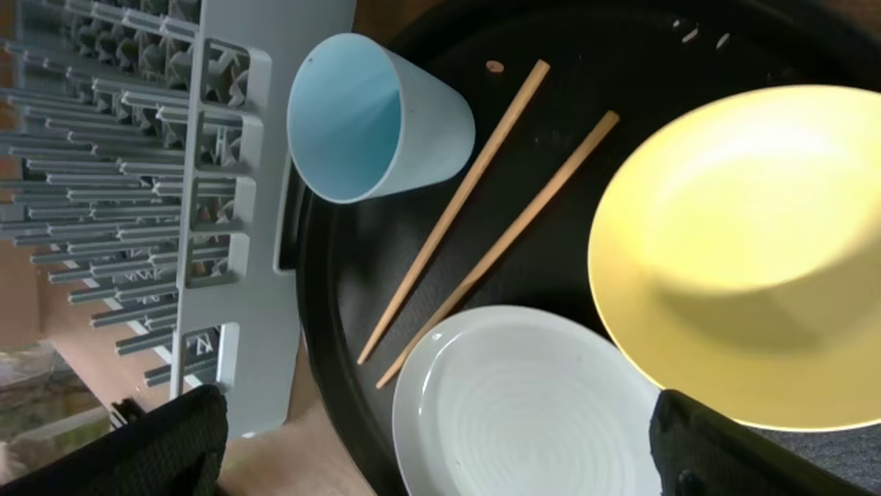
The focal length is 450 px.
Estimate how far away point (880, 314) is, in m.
0.171
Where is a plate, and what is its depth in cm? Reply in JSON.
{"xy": [525, 400], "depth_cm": 26.6}
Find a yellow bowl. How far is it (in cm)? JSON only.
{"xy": [735, 247], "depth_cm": 19.8}
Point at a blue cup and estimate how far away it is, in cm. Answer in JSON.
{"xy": [380, 121], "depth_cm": 26.4}
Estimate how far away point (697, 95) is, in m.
0.201
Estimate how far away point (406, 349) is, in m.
0.313
